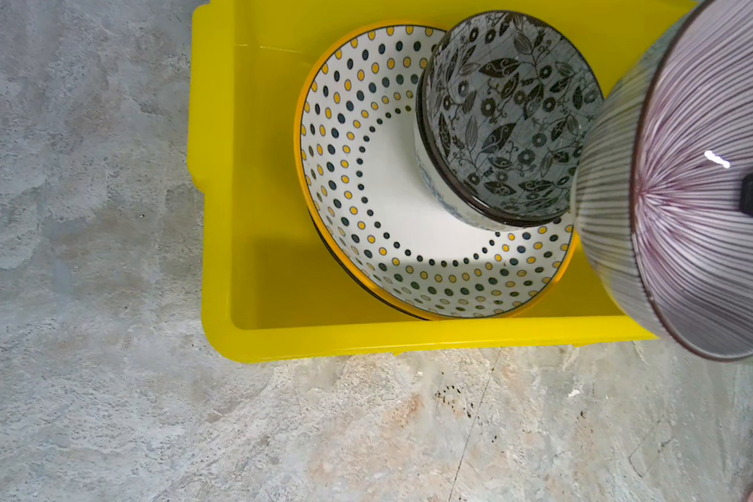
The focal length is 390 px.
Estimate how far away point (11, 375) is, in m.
0.225
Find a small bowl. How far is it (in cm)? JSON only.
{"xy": [508, 94], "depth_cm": 26.6}
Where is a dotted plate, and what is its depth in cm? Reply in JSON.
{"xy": [442, 267], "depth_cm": 27.0}
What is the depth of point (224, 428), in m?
0.249
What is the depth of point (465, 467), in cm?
28.4
